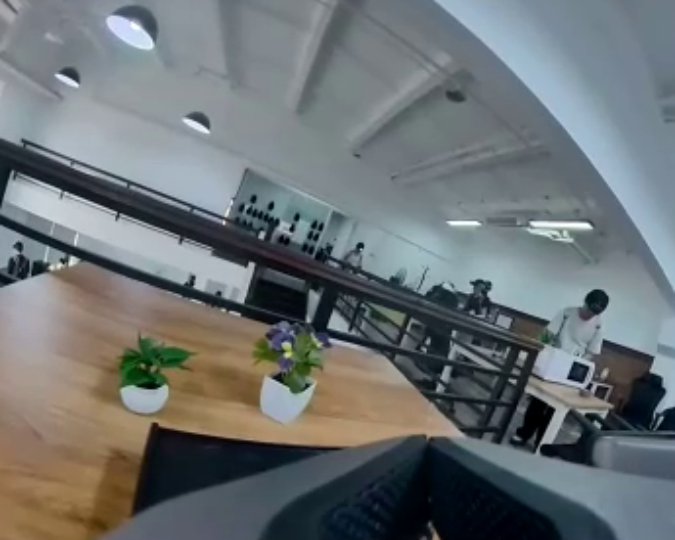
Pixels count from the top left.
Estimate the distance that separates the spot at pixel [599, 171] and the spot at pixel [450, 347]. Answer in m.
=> 1.80 meters.
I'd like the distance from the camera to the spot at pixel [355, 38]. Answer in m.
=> 3.14 meters.
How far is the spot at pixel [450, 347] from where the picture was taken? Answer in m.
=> 2.37 meters.
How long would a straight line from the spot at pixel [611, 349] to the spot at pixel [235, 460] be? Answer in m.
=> 4.68 meters.
